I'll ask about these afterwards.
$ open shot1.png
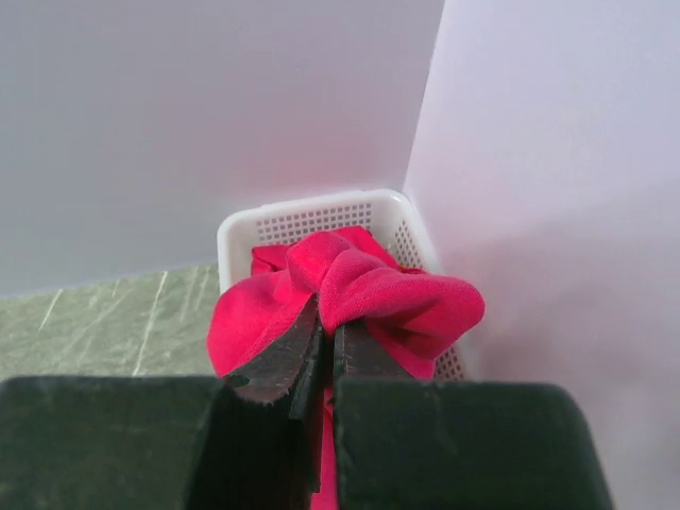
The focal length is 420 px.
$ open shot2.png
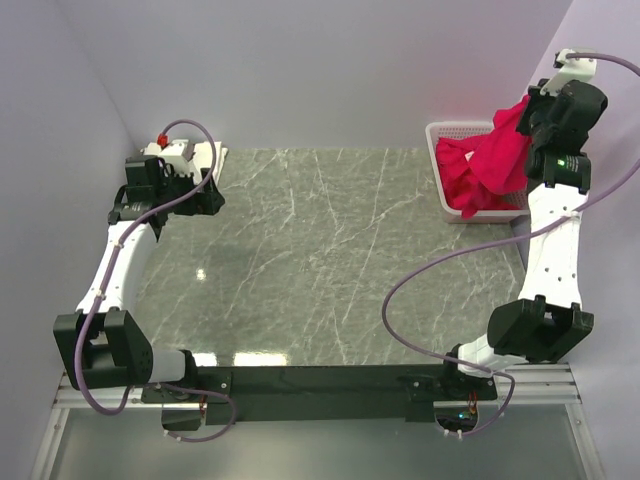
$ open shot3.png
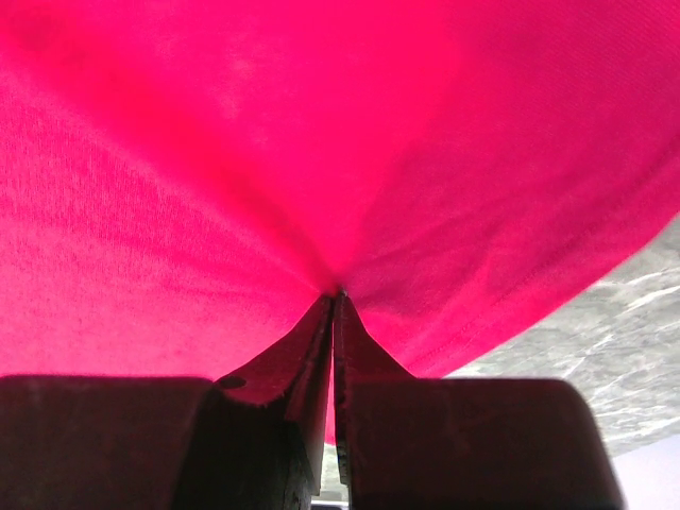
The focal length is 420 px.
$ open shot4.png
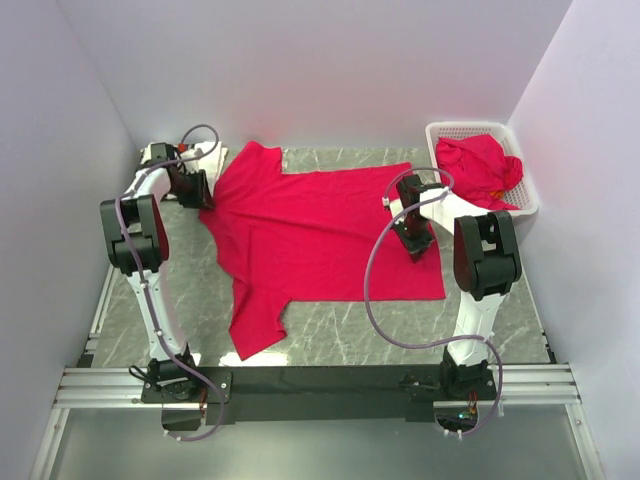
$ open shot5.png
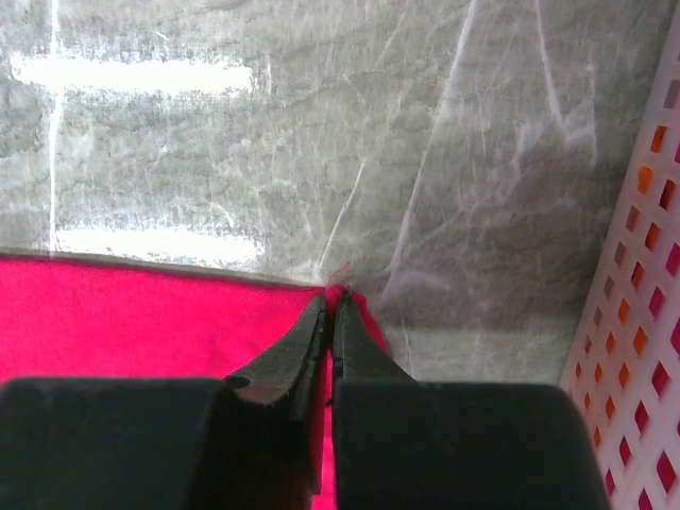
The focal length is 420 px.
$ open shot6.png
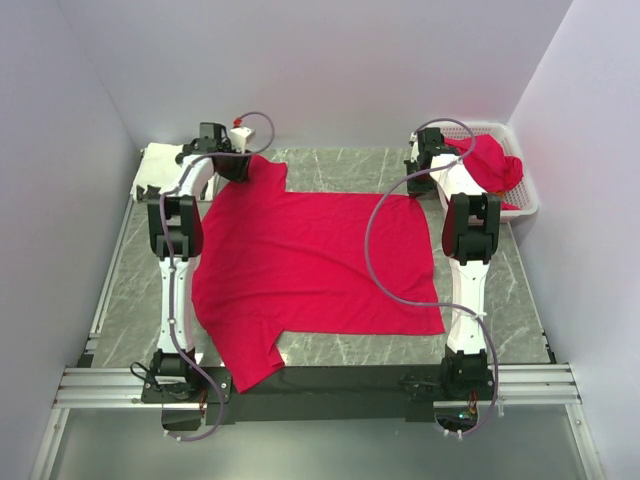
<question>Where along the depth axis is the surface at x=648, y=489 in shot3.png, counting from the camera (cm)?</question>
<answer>34.0 cm</answer>
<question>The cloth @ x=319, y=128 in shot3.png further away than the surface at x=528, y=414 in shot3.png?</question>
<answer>yes</answer>
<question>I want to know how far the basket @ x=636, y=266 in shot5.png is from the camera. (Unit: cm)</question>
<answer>10.3 cm</answer>
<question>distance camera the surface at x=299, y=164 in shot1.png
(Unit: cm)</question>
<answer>51.9 cm</answer>
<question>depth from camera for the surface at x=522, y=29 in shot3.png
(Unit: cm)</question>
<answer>8.6 cm</answer>
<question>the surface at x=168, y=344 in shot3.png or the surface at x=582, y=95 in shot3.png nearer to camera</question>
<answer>the surface at x=582, y=95 in shot3.png</answer>
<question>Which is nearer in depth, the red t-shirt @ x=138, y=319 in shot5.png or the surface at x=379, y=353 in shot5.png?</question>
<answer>the surface at x=379, y=353 in shot5.png</answer>
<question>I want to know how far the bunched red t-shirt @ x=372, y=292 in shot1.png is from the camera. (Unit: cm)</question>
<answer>11.6 cm</answer>
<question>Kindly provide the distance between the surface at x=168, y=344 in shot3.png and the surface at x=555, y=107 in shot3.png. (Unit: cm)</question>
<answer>15.9 cm</answer>
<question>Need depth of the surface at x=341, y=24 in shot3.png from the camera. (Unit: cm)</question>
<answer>8.4 cm</answer>
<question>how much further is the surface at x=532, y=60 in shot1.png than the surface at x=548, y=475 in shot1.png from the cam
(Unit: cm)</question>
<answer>26.0 cm</answer>
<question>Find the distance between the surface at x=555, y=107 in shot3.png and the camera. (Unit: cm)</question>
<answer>10.1 cm</answer>
